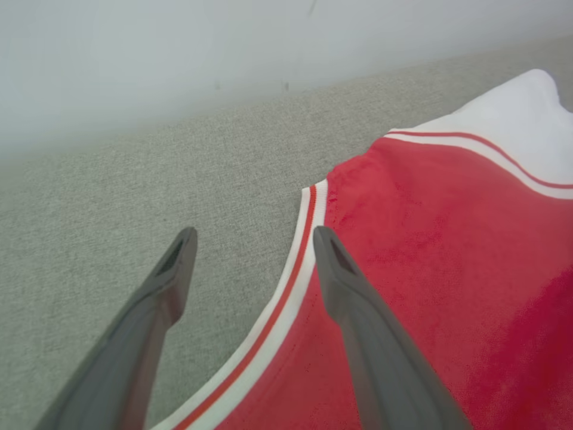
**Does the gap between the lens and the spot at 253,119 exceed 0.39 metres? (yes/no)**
no

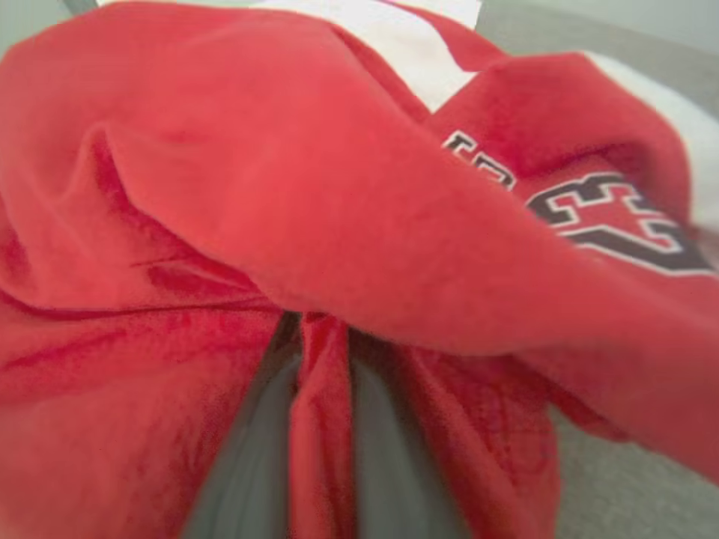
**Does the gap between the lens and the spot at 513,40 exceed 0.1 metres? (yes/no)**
yes

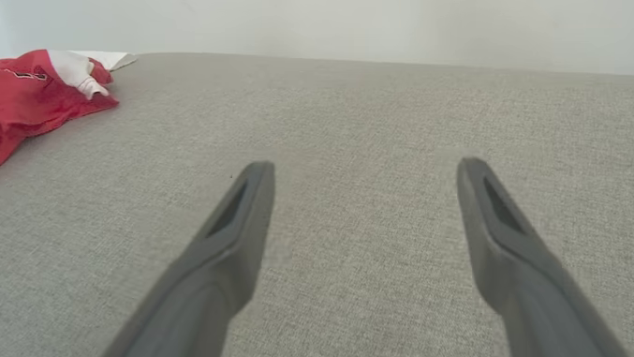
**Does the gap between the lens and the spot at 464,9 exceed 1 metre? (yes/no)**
no

